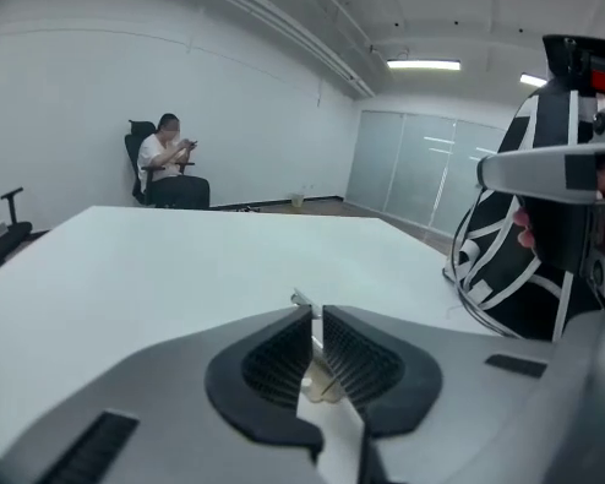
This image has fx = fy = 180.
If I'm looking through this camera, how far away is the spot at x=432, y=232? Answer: ~3.33 m
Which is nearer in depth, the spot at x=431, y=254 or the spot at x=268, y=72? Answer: the spot at x=431, y=254
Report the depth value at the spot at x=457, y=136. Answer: ~2.49 m
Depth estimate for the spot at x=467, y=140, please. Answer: ~2.39 m
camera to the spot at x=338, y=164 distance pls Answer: ~4.06 m
